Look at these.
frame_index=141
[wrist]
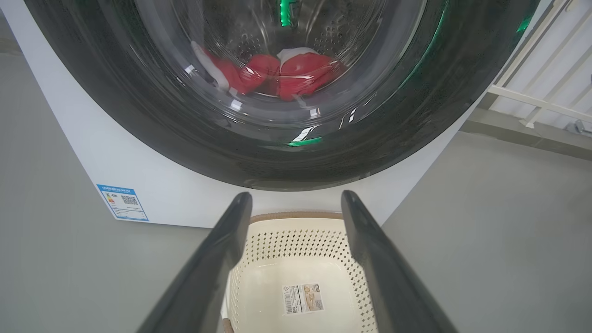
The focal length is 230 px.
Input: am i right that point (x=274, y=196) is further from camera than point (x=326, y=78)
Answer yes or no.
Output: Yes
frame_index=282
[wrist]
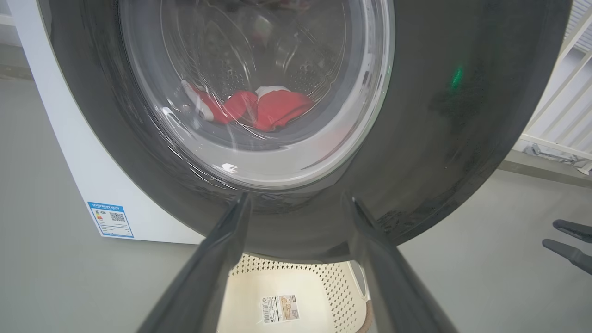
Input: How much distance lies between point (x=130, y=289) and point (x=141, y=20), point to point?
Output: 50.7cm
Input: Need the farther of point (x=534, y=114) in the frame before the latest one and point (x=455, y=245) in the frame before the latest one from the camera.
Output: Point (x=534, y=114) in the frame before the latest one
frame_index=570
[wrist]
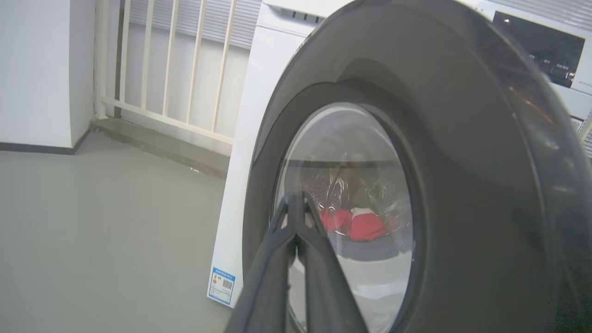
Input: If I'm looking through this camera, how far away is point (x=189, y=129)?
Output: 114.4cm
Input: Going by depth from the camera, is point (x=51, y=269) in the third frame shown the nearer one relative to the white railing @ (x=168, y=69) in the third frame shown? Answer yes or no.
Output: Yes
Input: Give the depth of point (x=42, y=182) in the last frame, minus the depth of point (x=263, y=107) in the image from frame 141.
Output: 53.6cm
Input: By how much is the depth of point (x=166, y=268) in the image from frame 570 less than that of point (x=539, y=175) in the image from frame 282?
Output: 52.3cm
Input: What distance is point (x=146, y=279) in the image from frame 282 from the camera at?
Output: 48.5cm
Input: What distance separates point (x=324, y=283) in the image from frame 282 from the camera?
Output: 54.2cm
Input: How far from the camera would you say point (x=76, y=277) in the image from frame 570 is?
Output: 60.0cm
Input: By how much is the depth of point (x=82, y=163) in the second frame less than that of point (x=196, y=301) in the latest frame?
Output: 24.5cm
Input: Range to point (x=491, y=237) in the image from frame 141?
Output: 66.4cm
